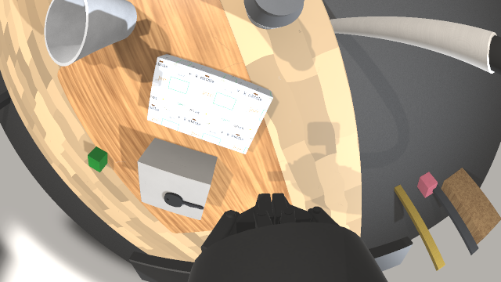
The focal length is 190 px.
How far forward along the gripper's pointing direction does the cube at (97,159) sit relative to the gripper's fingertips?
124 mm.

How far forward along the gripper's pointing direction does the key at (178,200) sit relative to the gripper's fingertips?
98 mm.

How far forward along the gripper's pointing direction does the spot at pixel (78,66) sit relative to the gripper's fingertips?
104 mm.

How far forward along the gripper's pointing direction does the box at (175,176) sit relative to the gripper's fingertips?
91 mm.

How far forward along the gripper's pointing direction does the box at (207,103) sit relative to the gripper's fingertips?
98 mm.

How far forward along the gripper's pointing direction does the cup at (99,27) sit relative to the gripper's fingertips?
24 mm.

